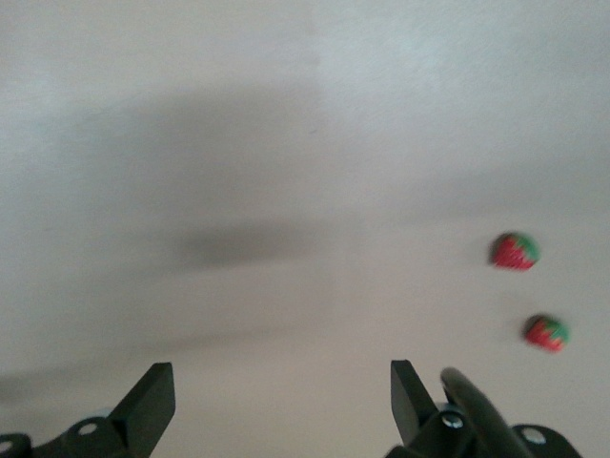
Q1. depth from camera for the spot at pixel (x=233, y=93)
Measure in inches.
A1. Close to 11.4in.

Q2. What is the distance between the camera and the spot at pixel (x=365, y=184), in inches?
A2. I'd estimate 12.6in.

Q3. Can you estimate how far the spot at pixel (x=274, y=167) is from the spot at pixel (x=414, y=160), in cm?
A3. They're about 11.9cm apart.

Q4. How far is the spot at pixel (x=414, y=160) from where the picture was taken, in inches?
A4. About 12.3in.

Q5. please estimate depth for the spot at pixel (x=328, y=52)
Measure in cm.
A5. 27.9cm or so.

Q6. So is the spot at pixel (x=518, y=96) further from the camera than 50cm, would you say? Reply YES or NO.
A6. NO

